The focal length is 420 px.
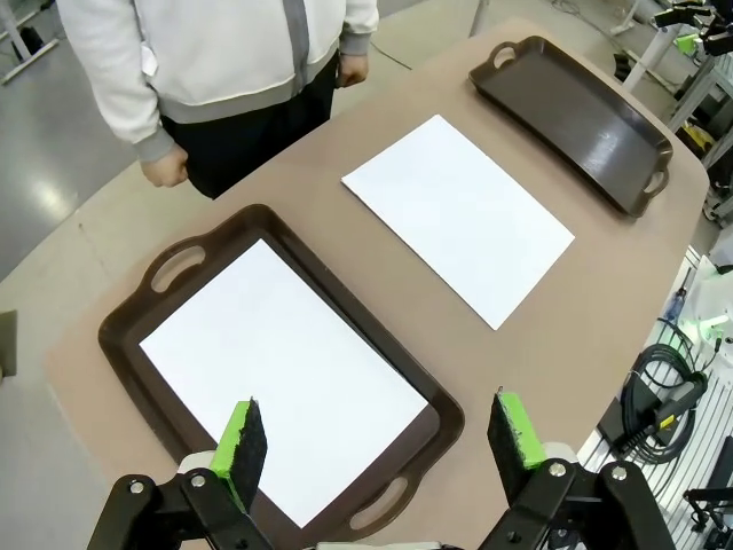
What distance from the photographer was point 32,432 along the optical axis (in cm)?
115.9

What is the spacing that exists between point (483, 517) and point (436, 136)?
1.813 feet

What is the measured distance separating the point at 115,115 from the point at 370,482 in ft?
2.022

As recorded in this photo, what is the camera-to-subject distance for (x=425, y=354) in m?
0.499

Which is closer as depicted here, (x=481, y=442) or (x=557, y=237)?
(x=481, y=442)

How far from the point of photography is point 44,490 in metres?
1.085

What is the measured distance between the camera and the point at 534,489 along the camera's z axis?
0.295 ft

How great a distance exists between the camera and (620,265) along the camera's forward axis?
572mm

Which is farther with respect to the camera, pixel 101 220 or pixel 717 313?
pixel 101 220

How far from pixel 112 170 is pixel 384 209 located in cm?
158.5

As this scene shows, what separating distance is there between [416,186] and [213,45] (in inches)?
13.96

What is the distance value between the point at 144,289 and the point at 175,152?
0.286m

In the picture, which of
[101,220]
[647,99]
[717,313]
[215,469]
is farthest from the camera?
[647,99]

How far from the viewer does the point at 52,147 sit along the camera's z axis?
160.5 cm

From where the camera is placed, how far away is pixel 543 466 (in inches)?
3.88

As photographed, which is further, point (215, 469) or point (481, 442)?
point (481, 442)

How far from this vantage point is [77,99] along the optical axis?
173.1cm

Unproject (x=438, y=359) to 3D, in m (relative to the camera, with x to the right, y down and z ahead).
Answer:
(0.092, 0.100, 0.498)

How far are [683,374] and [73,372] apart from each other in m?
1.054

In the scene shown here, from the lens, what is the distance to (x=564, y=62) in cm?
73.1

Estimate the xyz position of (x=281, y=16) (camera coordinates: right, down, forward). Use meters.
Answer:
(-0.116, -0.368, 0.493)

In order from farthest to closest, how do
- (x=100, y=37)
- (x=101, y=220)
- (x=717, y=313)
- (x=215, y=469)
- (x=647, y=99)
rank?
(x=647, y=99) → (x=101, y=220) → (x=717, y=313) → (x=100, y=37) → (x=215, y=469)

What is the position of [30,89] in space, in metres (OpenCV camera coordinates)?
(-2.070, -1.169, 1.753)
